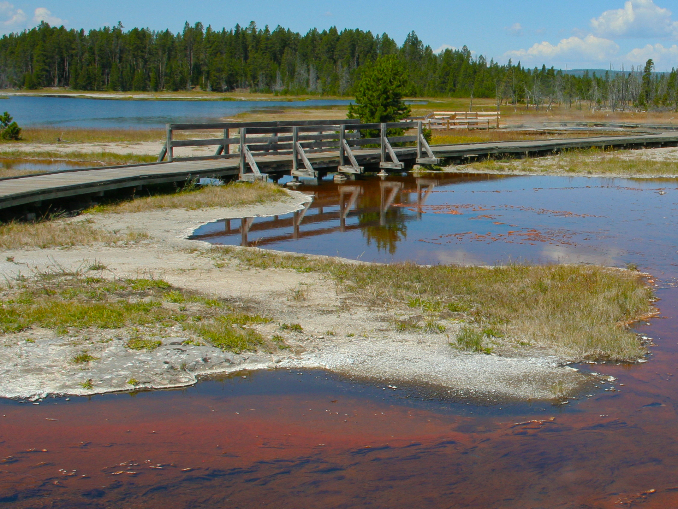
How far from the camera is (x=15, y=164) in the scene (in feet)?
83.6

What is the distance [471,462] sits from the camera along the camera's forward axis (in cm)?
490

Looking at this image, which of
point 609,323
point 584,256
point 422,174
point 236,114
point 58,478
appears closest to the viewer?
point 58,478

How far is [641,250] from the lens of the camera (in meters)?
11.9

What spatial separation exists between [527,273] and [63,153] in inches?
932

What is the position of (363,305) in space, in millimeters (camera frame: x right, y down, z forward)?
(289, 599, 8171)

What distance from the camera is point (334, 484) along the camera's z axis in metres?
4.63

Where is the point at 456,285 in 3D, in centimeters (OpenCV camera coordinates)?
(152, 40, 894)

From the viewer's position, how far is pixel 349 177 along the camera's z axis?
22.7 m

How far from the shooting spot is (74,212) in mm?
14618

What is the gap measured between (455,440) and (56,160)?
25568 mm

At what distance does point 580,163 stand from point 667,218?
37.4 feet

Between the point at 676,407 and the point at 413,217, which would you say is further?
the point at 413,217

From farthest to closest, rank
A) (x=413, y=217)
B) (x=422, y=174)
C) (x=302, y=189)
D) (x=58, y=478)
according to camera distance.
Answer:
1. (x=422, y=174)
2. (x=302, y=189)
3. (x=413, y=217)
4. (x=58, y=478)

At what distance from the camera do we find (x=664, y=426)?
547 centimetres

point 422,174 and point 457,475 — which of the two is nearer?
point 457,475

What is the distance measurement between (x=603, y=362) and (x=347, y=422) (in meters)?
2.84

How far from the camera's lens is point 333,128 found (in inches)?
931

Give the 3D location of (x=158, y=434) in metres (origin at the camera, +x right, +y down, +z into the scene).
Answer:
(-1.36, 1.35, 5.27)

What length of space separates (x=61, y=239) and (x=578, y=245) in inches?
350

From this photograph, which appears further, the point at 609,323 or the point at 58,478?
the point at 609,323

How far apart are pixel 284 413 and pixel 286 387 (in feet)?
1.65

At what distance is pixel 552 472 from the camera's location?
15.7 ft
